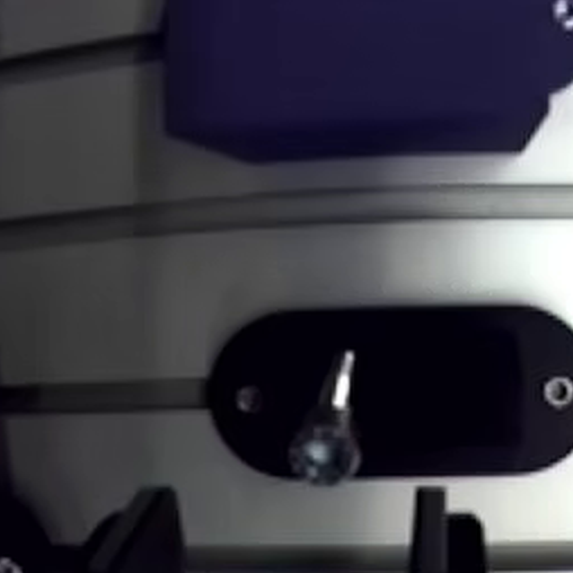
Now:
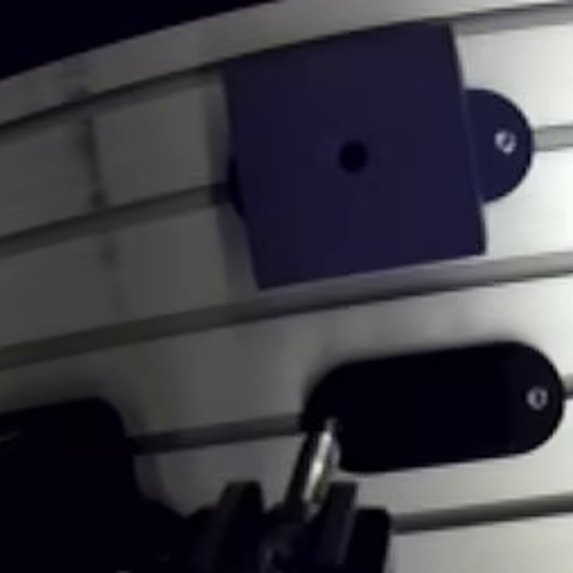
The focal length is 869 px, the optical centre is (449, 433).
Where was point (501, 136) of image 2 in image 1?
[563, 6]
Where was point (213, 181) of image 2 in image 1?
[141, 30]
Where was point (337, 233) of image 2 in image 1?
[303, 56]
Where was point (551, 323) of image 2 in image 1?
out of view
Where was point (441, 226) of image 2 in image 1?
[473, 64]
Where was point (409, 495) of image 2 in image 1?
[353, 518]
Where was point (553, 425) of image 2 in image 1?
out of view
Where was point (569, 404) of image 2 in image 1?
out of view
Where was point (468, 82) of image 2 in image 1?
out of view
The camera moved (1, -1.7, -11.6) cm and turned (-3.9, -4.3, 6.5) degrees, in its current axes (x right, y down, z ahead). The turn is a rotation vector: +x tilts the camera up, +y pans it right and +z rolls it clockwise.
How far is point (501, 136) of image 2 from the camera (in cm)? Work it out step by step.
In image 1: (563, 6)
Lens distortion: too large to triangulate
Depth by eye ~ 31.0 cm
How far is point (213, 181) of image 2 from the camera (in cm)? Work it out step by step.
In image 1: (141, 30)
Lens distortion: too large to triangulate
Depth by eye ~ 33.0 cm
